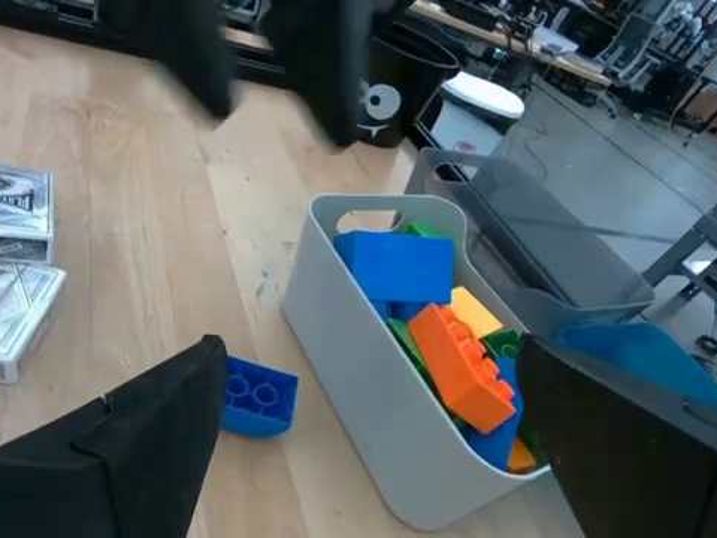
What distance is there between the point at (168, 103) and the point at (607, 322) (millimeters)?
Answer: Roughly 445mm in a straight line.
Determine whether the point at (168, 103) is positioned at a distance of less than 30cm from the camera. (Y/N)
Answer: N
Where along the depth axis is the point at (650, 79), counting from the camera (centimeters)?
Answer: I'd say 521.2cm.
